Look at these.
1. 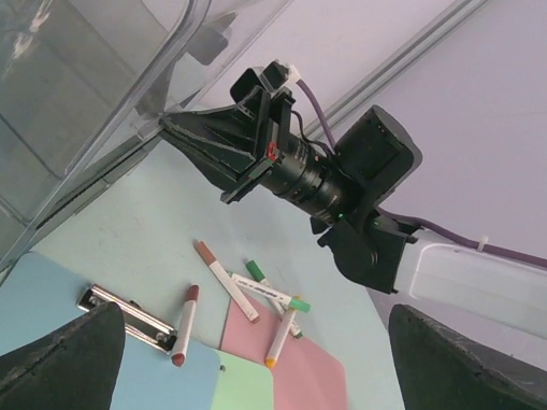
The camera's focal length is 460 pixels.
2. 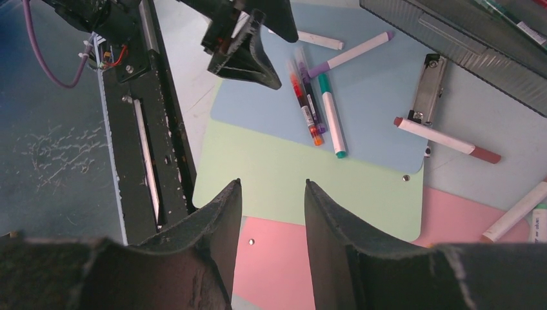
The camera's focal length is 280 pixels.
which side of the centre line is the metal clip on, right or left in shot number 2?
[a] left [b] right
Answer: b
